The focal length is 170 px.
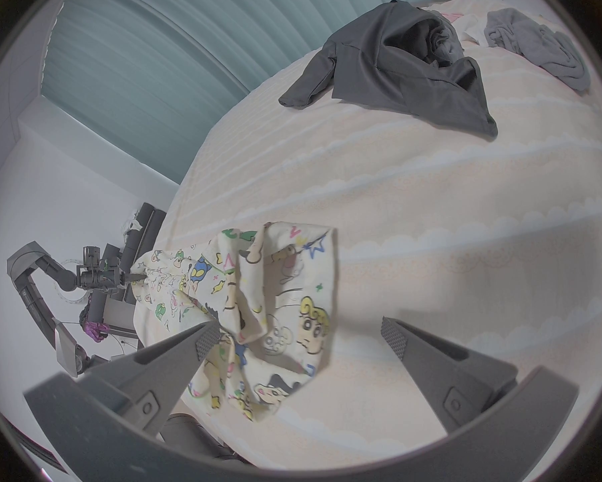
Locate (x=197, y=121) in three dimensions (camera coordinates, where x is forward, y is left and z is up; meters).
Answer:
(1.266, 0.979, 1.134)

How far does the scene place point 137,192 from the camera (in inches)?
61.83

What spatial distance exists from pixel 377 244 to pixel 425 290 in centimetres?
5.3

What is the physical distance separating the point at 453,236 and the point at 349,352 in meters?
0.12

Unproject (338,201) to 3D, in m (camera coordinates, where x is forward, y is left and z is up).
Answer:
(0.178, -0.040, 0.042)

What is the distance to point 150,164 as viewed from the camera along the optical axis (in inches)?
65.66

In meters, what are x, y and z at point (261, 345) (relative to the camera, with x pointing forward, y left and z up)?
(0.142, 0.035, -0.096)

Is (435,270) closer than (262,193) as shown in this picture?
Yes

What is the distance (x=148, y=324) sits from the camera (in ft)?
1.29

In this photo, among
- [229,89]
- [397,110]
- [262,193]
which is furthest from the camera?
[229,89]

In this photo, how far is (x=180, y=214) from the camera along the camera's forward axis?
55.2 cm

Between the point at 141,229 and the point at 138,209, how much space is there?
10.15 inches

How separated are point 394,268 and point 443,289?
0.04 m

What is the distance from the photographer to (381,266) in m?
0.13

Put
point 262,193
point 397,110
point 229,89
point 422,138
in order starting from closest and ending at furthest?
1. point 422,138
2. point 397,110
3. point 262,193
4. point 229,89

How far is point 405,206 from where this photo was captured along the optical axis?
13.4 cm

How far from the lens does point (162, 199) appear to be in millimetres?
1831

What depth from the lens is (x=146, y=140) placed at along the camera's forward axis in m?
1.34

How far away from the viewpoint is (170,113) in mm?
1130

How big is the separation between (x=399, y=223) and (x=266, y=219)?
16.8 centimetres

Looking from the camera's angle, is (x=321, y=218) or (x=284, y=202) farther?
(x=284, y=202)

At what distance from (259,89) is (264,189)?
39.31 inches
